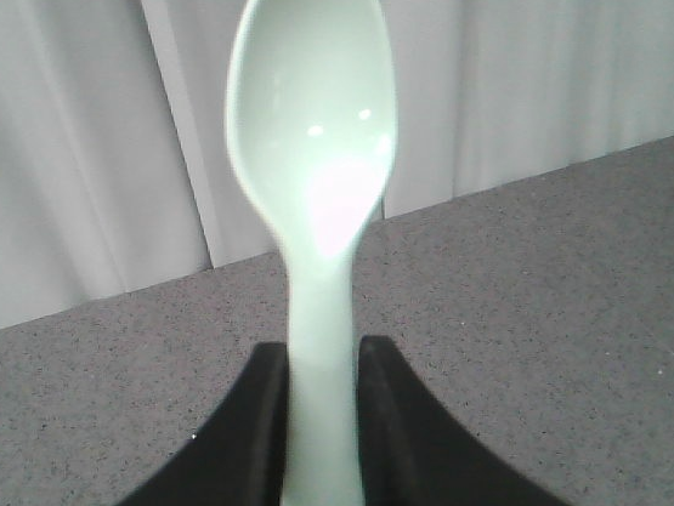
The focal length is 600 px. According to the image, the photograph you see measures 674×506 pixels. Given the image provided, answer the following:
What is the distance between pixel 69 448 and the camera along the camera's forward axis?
56.0 centimetres

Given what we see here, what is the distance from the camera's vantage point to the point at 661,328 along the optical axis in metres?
0.598

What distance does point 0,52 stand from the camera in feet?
1.727

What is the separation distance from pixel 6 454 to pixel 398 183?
0.504 meters

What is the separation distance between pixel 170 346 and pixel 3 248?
0.681 ft

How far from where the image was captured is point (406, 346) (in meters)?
0.613

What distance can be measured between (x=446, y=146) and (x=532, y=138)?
13.5 centimetres

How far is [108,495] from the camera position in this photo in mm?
521

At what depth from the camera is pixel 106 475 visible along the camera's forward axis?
1.761 feet

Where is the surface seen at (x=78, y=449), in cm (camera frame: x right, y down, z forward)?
(-23.9, 18.1, 55.8)

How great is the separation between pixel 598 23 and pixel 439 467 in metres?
0.765

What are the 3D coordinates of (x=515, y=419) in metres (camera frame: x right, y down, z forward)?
(0.156, 0.146, 0.540)

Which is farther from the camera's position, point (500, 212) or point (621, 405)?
point (500, 212)

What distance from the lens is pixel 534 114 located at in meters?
0.763

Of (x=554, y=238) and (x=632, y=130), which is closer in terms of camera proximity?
(x=554, y=238)

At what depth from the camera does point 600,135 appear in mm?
815

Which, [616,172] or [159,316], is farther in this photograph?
[616,172]

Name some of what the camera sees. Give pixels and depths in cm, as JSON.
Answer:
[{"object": "pale mint spoon", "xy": [312, 146], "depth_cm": 14.4}]
